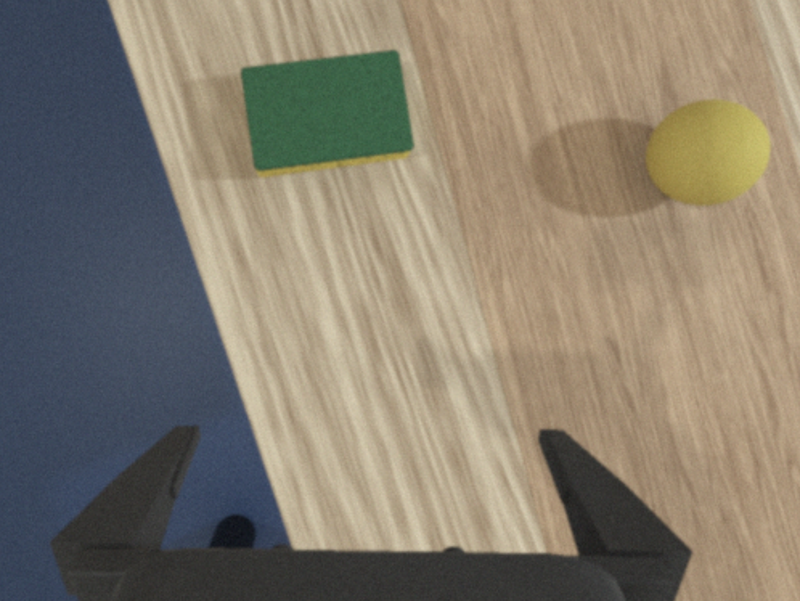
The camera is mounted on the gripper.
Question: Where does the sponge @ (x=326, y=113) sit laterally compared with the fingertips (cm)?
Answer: It's 2.7 cm to the left.

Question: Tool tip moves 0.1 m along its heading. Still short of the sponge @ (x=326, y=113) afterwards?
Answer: Yep

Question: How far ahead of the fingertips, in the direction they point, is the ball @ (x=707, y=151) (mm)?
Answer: It's 196 mm.

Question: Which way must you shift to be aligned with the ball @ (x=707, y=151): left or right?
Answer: Right, judging by the image.

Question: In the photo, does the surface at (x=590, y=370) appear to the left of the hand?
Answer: Nope

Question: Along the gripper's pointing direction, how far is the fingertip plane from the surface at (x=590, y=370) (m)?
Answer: Still 0.179 m.

